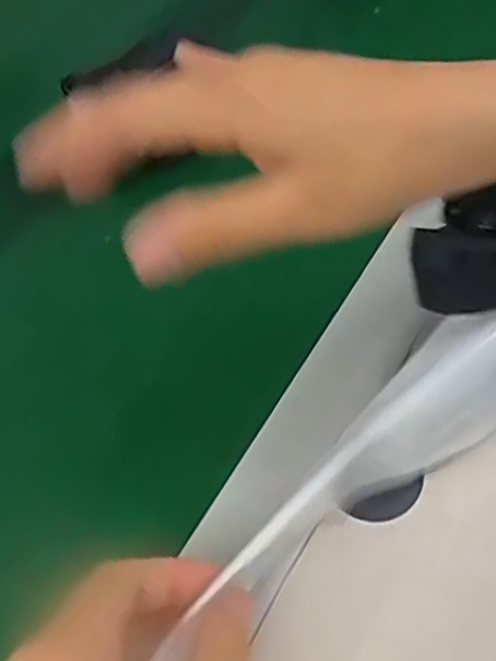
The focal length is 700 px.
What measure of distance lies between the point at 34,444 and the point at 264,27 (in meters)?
0.766

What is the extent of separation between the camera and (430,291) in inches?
9.10

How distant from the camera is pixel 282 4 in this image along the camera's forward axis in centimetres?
101.0

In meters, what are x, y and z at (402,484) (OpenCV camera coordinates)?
(0.060, 0.059, 0.274)

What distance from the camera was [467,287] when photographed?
0.227 m

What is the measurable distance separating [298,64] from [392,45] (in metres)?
0.923

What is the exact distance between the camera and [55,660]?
0.175 m

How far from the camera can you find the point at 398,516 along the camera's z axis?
0.271 metres

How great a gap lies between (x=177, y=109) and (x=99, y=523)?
0.454 m

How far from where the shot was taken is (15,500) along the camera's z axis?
57.6cm

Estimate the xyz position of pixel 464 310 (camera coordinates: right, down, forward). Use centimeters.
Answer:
(7.3, -0.7, 23.1)

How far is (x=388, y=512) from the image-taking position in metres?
0.274

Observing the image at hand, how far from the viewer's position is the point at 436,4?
0.985 meters

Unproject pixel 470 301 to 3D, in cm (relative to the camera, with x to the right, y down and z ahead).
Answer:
(7.5, -1.0, 23.0)

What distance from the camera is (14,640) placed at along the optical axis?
53.6 centimetres

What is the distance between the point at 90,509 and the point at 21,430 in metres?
0.084
